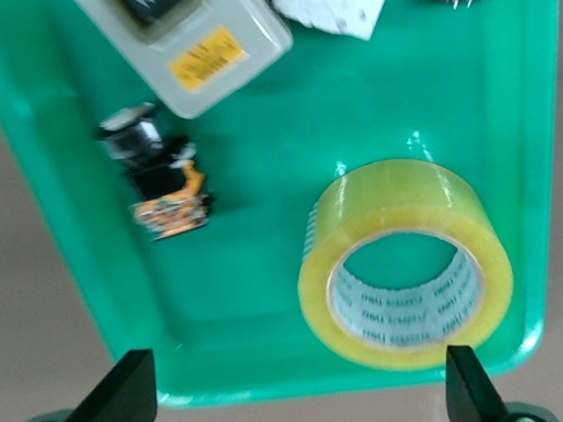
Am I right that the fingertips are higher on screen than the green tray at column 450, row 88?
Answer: no
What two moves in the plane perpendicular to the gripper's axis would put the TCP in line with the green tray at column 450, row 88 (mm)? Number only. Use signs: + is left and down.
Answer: [-70, -96]
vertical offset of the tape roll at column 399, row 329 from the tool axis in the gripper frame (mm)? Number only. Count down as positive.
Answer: 41
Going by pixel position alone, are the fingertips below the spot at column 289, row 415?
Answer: no
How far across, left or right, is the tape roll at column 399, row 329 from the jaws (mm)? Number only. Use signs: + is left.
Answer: -48
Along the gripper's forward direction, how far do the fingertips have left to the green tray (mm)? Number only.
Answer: 98
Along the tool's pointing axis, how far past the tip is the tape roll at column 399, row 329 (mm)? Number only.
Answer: 118
